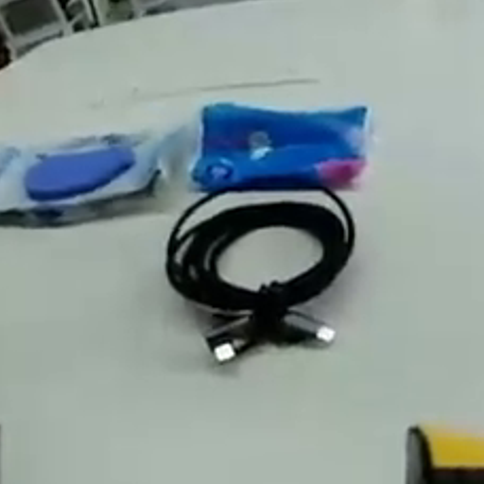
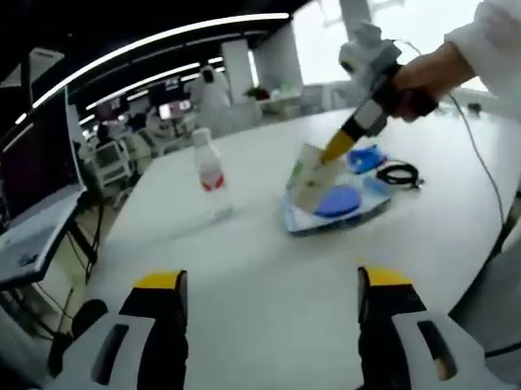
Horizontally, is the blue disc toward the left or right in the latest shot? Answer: right
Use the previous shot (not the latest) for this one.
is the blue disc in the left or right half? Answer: left
